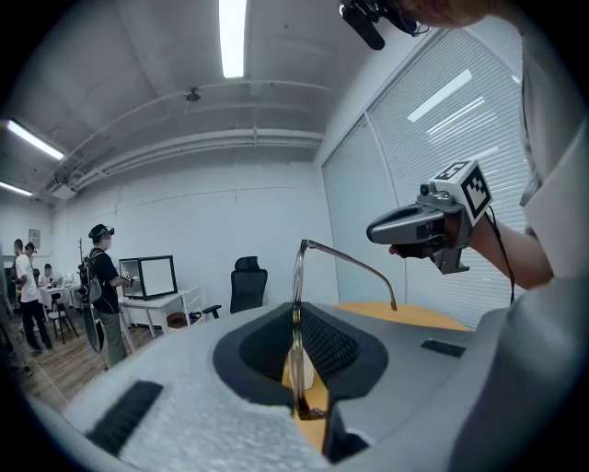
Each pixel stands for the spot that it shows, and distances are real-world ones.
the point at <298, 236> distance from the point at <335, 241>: 0.56 metres
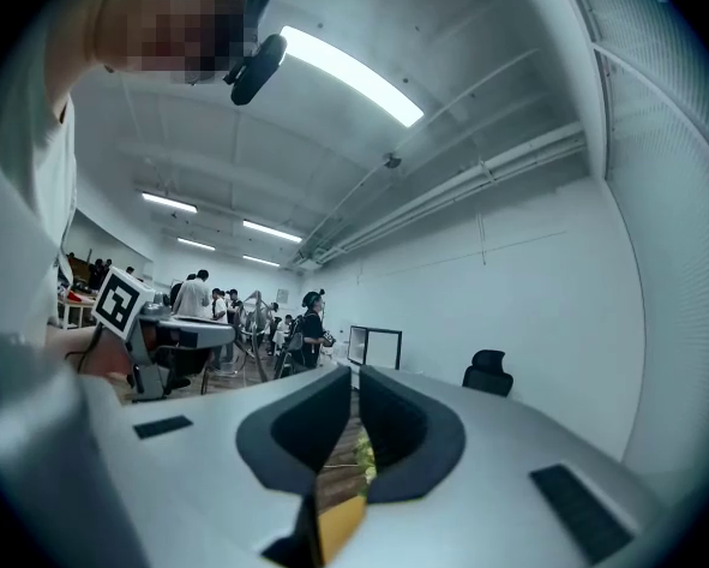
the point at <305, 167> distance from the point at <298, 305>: 3.90 metres
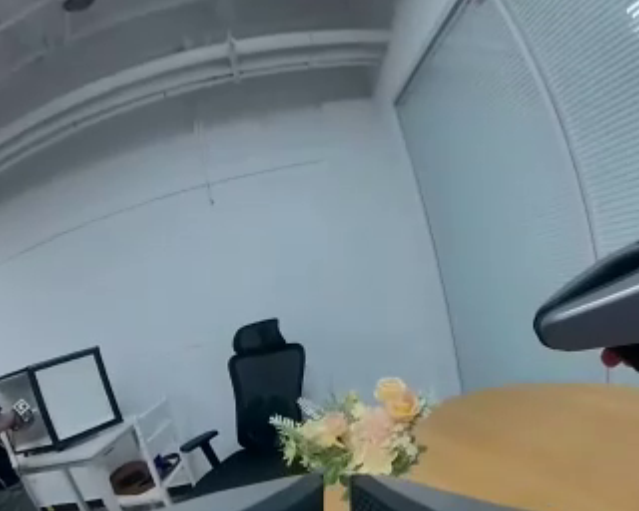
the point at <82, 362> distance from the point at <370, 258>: 1.90 metres
